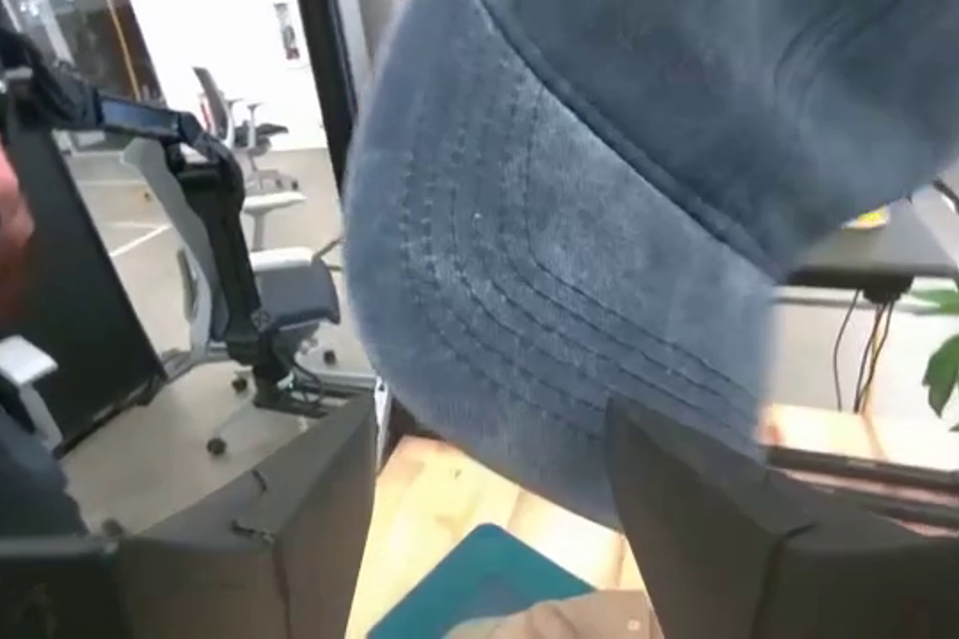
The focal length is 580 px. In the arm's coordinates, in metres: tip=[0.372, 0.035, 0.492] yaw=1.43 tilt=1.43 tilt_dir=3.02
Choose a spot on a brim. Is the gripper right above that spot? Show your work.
Brim: pixel (553, 338)
Where the gripper would land: (496, 429)
Offset right in the picture ~ 0.013 m
Offset up in the picture ~ 0.014 m
Picture right, in the arm's axes = (cos(yaw), sin(yaw)) = (cos(1.43), sin(1.43)) = (0.140, 0.990)
Picture up, in the arm's axes = (-sin(yaw), cos(yaw)) = (-0.990, 0.140)
Move = offset right * picture right + offset up * picture up = 0.013 * (0.140, 0.990) + 0.014 * (-0.990, 0.140) = (-0.012, 0.015) m
Goal = tip + move = (0.372, 0.035) + (-0.012, 0.015) = (0.360, 0.050) m
Length of the move = sqrt((-0.012)**2 + 0.015**2) = 0.019 m
Lined up (within 0.02 m)? 0.019 < 0.02, so yes
